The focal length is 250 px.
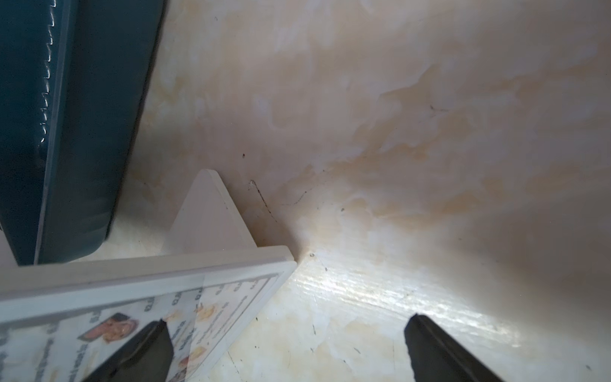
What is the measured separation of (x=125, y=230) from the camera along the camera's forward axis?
284 mm

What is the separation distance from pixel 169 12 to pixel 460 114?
0.788 ft

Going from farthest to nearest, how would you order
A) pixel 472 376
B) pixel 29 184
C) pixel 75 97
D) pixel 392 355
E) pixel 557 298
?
pixel 29 184, pixel 75 97, pixel 392 355, pixel 557 298, pixel 472 376

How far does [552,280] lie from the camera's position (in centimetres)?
11.5

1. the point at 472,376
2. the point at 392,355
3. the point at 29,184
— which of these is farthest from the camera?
the point at 29,184

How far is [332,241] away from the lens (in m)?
0.160

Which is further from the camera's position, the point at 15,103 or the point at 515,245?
the point at 15,103

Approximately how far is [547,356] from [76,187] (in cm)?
34.0

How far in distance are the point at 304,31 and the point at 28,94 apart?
389 millimetres

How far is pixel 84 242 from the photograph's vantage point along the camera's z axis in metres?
0.263

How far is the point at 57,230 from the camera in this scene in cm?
22.4

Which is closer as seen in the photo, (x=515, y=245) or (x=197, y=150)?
(x=515, y=245)

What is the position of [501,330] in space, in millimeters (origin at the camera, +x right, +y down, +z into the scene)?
(91, 61, 125)

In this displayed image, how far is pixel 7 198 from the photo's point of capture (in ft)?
0.910

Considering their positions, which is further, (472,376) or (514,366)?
(514,366)

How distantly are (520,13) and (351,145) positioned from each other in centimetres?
8.6

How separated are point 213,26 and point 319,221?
161 mm

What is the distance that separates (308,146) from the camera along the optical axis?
0.162 meters

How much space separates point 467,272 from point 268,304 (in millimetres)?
131

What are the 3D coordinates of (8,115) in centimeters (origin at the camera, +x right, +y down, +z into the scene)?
(-38.8, -9.1, 30.1)

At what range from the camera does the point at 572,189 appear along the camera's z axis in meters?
0.109

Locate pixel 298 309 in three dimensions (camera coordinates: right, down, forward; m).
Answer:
(-0.005, 0.077, 0.177)

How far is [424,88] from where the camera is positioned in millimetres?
129
